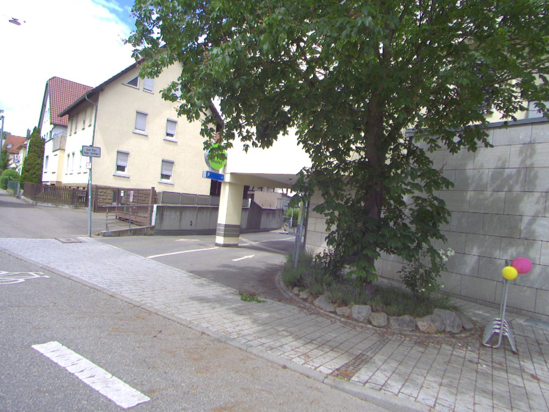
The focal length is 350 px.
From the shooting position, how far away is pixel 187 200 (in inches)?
674

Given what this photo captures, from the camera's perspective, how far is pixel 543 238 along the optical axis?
305 inches

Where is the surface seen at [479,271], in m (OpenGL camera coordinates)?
(4.93, -1.53, -8.55)

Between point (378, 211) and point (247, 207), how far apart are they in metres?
19.3

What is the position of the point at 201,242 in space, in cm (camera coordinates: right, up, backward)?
(-316, -150, -1478)

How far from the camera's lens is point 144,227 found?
13.9m

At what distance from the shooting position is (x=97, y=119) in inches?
893

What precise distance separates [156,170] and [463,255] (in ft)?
71.3

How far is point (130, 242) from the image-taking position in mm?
11325

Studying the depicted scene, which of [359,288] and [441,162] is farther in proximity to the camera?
[441,162]

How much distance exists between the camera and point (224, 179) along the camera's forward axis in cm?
1404

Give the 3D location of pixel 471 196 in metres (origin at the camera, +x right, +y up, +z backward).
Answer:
(4.88, 0.22, -8.87)

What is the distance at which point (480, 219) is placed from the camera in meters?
8.67

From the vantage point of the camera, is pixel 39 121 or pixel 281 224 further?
pixel 39 121

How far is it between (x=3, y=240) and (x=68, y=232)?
2.95 meters

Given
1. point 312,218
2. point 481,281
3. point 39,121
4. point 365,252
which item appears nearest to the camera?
point 365,252

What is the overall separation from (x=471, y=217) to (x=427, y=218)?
3636 mm

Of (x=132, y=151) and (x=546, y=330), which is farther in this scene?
(x=132, y=151)

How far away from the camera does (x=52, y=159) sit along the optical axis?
32.2 metres

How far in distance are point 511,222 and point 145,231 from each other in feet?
39.9

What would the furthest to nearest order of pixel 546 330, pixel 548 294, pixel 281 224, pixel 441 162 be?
pixel 281 224 > pixel 441 162 > pixel 548 294 > pixel 546 330

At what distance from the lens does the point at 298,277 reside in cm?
724

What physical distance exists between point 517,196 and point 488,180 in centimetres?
72
